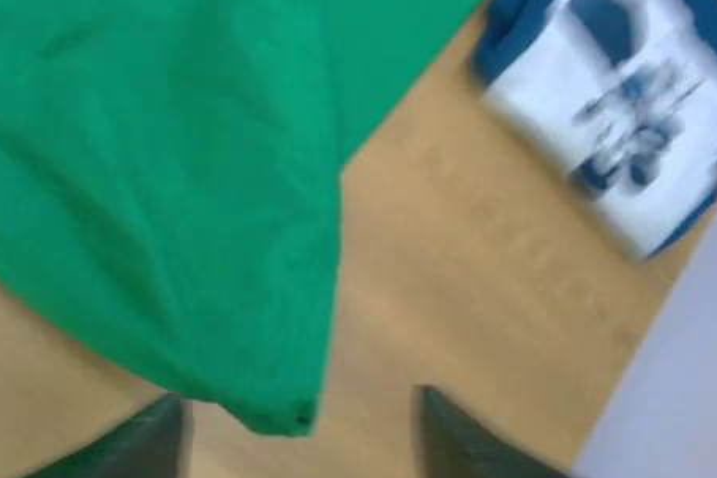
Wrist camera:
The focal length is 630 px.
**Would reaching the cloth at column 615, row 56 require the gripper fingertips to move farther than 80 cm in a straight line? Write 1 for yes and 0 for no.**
0

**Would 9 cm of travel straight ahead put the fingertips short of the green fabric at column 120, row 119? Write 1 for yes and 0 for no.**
1

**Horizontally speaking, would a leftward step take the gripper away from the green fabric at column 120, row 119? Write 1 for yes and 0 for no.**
0

